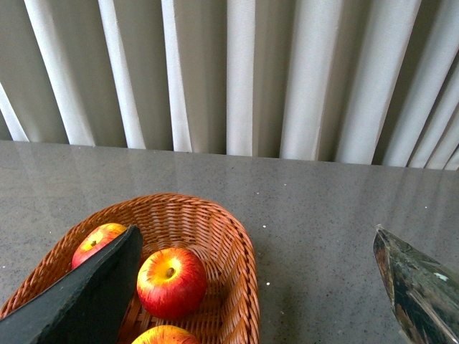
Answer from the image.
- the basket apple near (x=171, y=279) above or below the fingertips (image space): below
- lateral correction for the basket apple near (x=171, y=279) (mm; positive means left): 66
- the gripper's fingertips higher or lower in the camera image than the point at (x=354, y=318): higher
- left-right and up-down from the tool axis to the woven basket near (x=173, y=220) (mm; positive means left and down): 89, 195
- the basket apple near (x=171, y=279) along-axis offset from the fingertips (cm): 11.5
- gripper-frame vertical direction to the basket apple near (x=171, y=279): down
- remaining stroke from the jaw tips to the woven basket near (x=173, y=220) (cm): 25.0
